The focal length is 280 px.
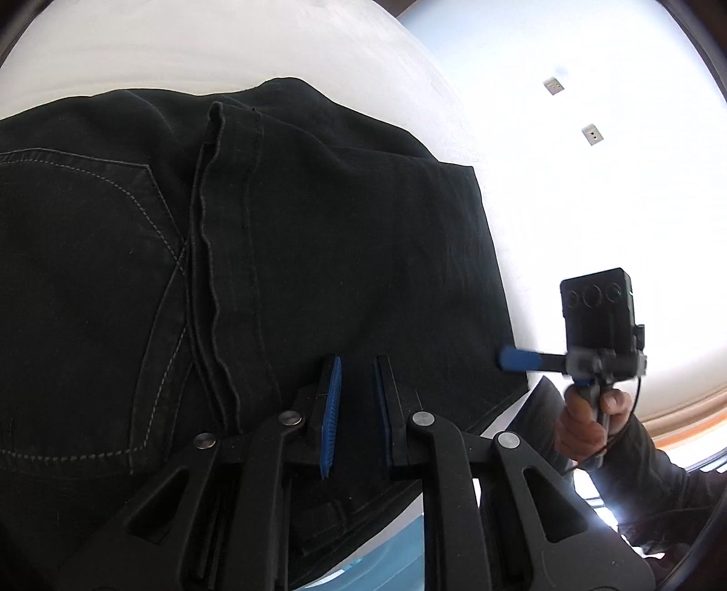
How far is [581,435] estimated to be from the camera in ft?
0.53

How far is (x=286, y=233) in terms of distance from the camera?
12.7 centimetres

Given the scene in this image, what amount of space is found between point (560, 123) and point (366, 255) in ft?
4.75

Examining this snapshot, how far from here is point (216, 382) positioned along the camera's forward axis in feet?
0.30

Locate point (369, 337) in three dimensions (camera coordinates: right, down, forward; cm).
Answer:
(0.5, 2.0, 15.1)

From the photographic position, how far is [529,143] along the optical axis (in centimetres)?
66.1

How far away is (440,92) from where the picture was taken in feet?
1.57

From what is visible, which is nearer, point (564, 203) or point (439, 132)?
point (439, 132)

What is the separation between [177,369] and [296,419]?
0.169ft

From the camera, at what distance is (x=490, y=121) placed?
0.58 m

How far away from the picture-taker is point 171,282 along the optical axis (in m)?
0.10

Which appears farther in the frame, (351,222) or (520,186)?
(520,186)

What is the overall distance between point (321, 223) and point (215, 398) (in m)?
0.10

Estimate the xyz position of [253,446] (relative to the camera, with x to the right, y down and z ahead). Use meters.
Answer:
(-0.029, 0.040, 0.065)

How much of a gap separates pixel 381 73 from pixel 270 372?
45.5 centimetres

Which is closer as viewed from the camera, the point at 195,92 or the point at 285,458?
the point at 285,458

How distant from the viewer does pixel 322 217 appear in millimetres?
141
